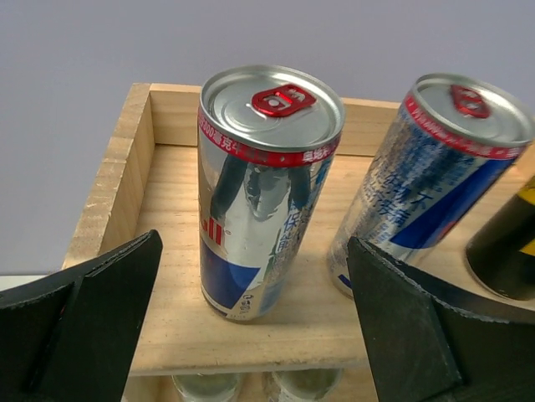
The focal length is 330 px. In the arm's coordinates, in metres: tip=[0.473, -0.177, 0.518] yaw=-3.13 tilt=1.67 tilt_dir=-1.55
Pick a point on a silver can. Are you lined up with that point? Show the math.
Silver can: pixel (267, 192)
Going straight down, the gripper lands at: (253, 242)
Offset right in the image ≈ 0.001 m
Offset up in the image ≈ -0.006 m, ignoring height (the point only appears above the landing spot because of the viewpoint)
Image right, in the arm's axes = (cos(yaw), sin(yaw)) = (cos(-3.13), sin(-3.13)) = (-1.000, -0.012)
Image up, in the arm's axes = (-sin(yaw), cos(yaw)) = (0.012, -1.000)
Move = offset right × image right + offset up × image up = 0.001 × (-1.000, -0.012) + (-0.006) × (0.012, -1.000) = (-0.001, 0.006) m
Goal = tip + move = (0.473, -0.177) + (-0.001, 0.006) = (0.472, -0.171) m
Length of the move = √((-0.001)² + 0.006²) = 0.006 m
Lined up (within 0.02 m)? 0.006 < 0.02, so yes
